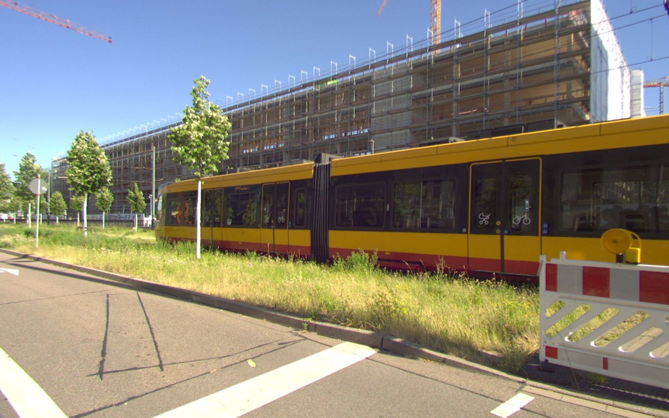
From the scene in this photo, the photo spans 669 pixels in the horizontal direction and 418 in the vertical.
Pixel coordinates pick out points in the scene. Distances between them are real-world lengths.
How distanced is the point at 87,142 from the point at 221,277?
15.0m

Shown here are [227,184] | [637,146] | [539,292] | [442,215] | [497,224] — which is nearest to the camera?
[637,146]

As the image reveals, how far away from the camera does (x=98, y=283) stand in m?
8.48

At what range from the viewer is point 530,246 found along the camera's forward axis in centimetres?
852

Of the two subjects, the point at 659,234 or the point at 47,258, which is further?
the point at 47,258

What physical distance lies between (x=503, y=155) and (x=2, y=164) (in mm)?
38471

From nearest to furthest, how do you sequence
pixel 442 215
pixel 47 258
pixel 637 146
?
1. pixel 637 146
2. pixel 442 215
3. pixel 47 258

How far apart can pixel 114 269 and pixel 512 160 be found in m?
9.60

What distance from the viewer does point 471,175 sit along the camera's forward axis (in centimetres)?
937

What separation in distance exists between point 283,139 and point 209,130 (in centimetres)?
5085

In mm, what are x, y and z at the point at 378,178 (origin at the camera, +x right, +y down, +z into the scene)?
(1182, -818, 11291)

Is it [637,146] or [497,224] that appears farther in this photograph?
[497,224]

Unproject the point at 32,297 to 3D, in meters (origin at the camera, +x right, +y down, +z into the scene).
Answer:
(-5.30, 1.50, 7.00)

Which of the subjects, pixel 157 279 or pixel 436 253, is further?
pixel 436 253

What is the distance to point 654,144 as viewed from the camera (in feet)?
23.9

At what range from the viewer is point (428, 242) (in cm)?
1009

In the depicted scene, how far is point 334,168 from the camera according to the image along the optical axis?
40.5 feet

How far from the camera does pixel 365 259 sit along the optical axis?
10158 millimetres

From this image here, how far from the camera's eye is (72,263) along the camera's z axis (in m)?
11.5

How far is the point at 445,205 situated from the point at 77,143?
17481 millimetres

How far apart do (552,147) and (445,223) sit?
285 cm

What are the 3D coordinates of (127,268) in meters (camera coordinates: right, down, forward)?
(-4.99, 1.39, 9.72)

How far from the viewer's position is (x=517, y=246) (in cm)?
867
